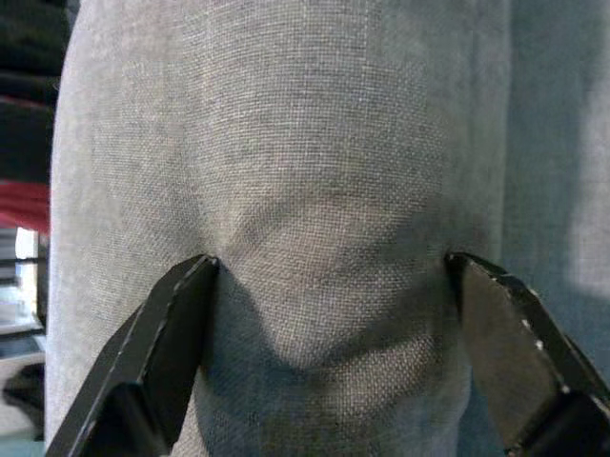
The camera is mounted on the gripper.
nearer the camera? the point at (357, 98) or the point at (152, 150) point at (357, 98)
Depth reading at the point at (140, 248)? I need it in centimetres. 11.3
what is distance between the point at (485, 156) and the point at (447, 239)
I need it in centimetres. 2.8
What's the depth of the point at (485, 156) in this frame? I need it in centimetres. 11.0
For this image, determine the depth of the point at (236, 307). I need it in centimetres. 9.4
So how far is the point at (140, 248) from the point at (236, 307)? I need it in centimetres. 3.9
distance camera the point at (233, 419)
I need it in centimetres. 9.1
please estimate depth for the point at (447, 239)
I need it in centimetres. 10.2
